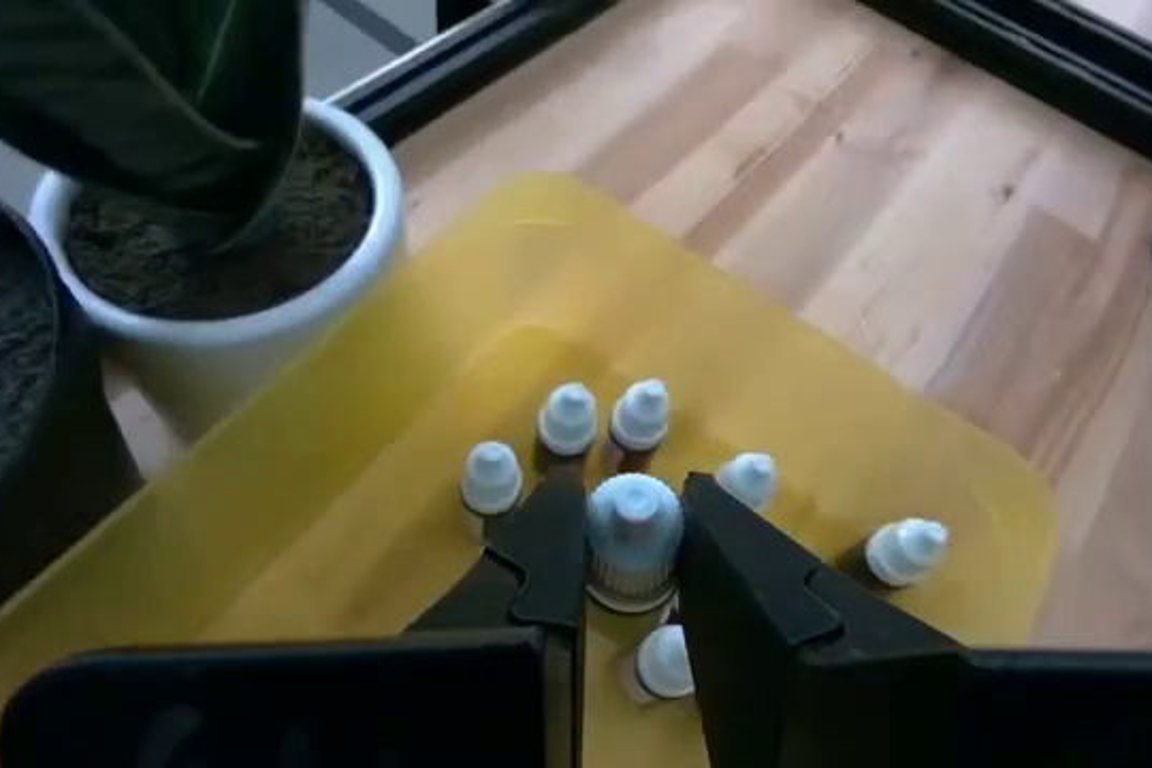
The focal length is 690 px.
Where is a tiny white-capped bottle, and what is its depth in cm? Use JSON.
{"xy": [656, 670], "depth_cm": 18.7}
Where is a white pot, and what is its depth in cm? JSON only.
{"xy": [201, 361], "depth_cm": 17.3}
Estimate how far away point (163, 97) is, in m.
0.128
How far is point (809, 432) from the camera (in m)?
0.231
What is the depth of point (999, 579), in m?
0.190
